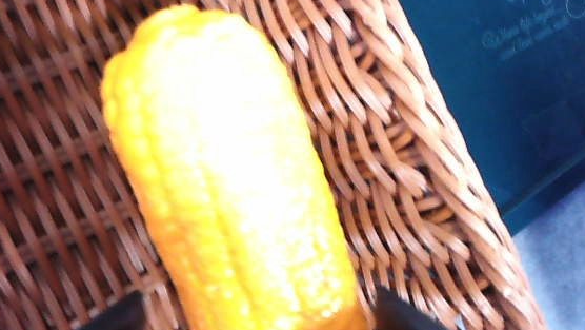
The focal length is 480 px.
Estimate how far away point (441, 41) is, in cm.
19.7
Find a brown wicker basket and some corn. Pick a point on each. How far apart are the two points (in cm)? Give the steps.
Brown wicker basket: at (21, 195), depth ≈ 13.0 cm
Corn: at (242, 237), depth ≈ 10.3 cm
Gap across the image ≈ 6.2 cm
Depth gap = 13.0 - 10.3 = 2.7 cm
Straight-line distance = sqrt(gap across the image^2 + depth gap^2) = sqrt(6.2^2 + 2.7^2) = 6.8 cm
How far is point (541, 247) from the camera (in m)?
0.209
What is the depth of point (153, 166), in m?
0.106
